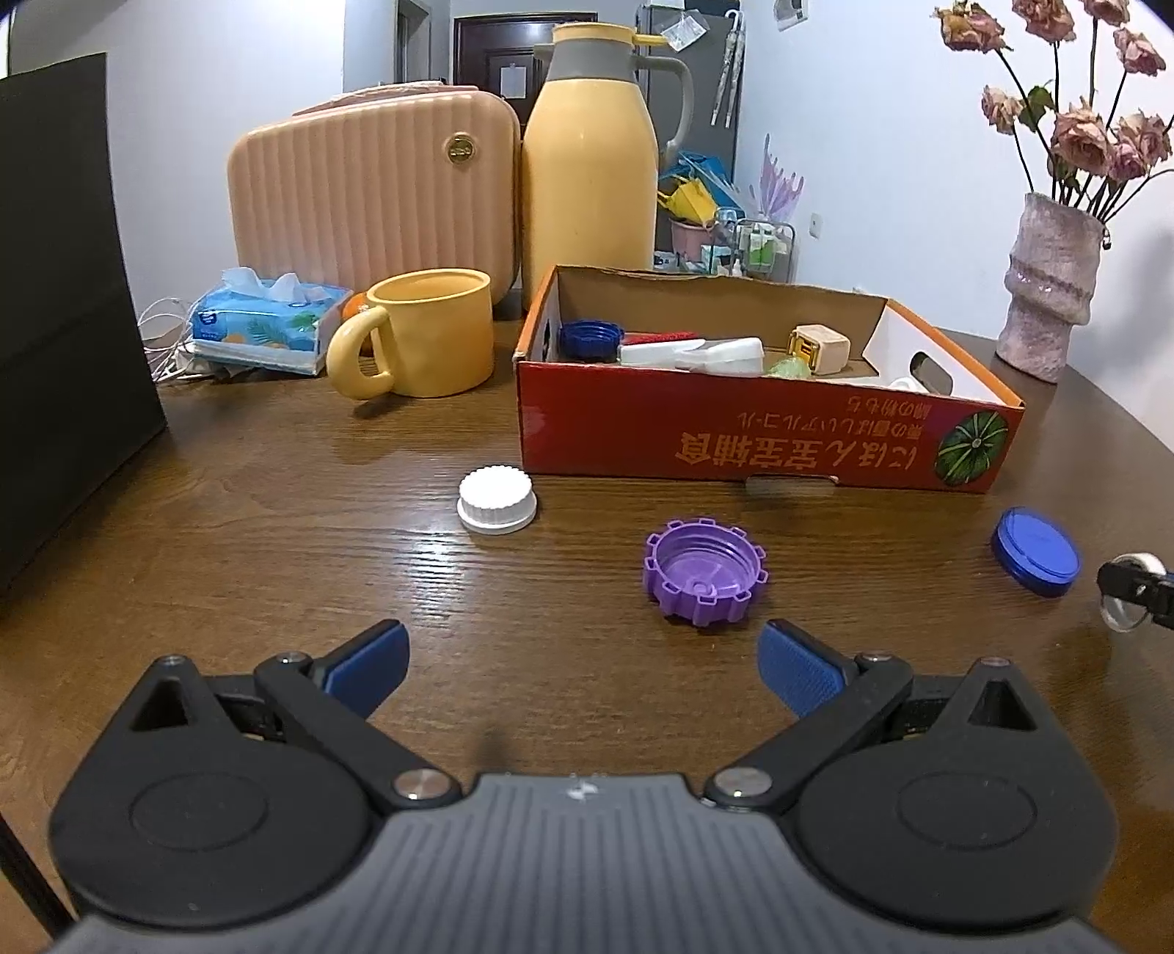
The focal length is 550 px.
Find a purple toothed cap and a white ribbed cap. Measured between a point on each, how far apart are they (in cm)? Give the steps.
Purple toothed cap: pixel (703, 569), depth ≈ 24.4 cm
White ribbed cap: pixel (497, 499), depth ≈ 27.1 cm
Difference across the image ≈ 10.2 cm
Depth difference = 27.1 - 24.4 = 2.7 cm
Total distance = √(difference across the image² + depth difference²) = √(10.2² + 2.7²) = 10.6 cm
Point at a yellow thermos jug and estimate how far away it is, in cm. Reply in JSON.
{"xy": [591, 169], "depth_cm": 44.9}
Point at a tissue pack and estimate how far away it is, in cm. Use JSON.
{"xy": [268, 323], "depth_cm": 39.4}
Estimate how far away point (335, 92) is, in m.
1.911
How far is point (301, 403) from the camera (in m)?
0.392
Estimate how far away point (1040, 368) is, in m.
0.522
